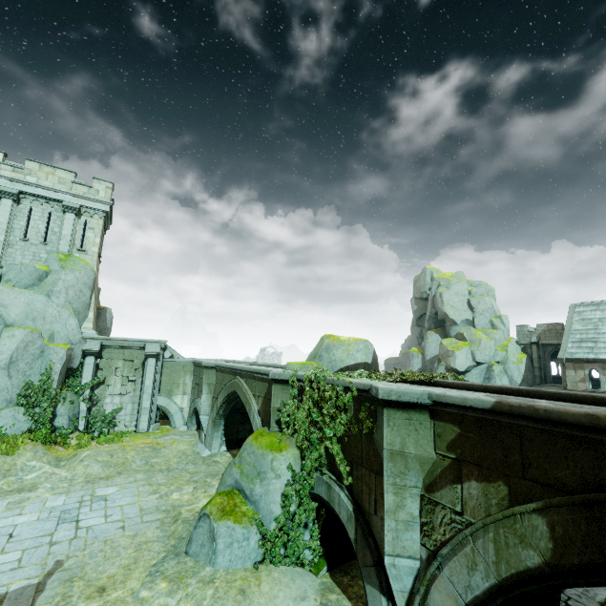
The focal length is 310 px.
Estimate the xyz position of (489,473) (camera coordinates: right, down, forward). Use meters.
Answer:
(2.96, 2.73, 4.86)

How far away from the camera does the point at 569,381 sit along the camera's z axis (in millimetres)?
29324

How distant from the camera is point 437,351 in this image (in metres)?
41.4

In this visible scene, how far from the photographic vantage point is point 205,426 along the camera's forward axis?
17842 millimetres

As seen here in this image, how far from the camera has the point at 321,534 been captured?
8.63m

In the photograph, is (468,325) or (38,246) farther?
(468,325)

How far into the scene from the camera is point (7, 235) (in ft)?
60.5

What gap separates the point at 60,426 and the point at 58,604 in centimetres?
1336

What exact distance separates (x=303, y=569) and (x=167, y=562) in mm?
3595

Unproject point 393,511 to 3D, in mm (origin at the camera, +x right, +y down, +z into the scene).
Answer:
(1744, 4011, 5860)

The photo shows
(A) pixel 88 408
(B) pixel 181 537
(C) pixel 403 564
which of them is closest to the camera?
(C) pixel 403 564

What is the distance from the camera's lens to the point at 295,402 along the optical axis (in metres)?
9.67

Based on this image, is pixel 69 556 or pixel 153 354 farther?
pixel 153 354

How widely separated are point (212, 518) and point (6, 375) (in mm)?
14679

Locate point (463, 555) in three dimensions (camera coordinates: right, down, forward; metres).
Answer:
(2.57, 4.07, 4.89)

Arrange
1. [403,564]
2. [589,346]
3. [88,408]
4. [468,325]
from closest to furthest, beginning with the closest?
[403,564]
[88,408]
[589,346]
[468,325]

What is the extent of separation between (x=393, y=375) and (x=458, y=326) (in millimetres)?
34781

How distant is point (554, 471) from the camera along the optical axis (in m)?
4.17

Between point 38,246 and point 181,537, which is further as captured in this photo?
point 38,246

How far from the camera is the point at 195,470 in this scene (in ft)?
48.0

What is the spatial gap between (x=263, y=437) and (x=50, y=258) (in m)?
18.8

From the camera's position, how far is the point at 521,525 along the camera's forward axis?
4291mm

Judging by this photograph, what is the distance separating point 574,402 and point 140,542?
12.0 m
